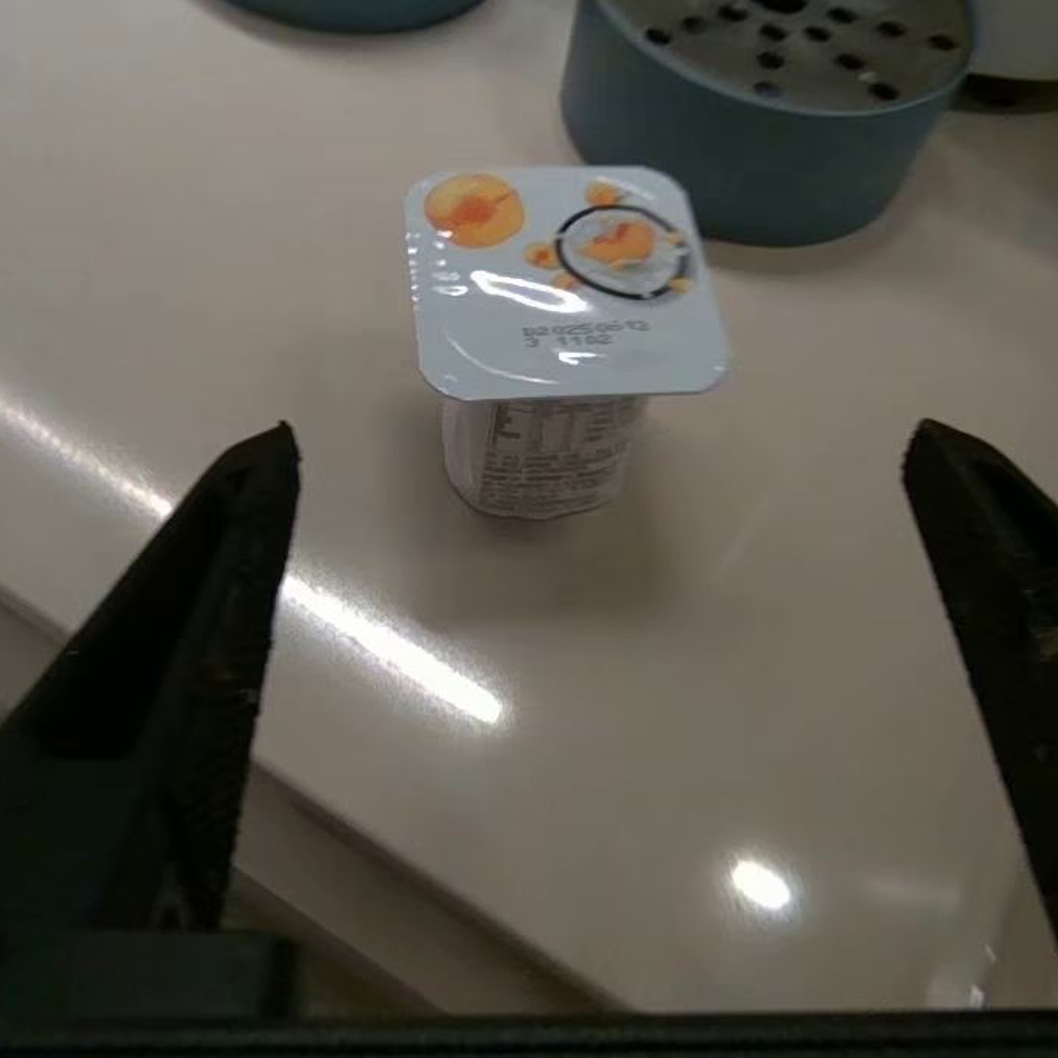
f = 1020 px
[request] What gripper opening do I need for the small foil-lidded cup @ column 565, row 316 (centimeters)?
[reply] My estimate is 6.5 centimeters.
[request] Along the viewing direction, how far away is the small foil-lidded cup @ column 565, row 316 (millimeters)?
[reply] The camera is 216 millimeters from the small foil-lidded cup @ column 565, row 316.
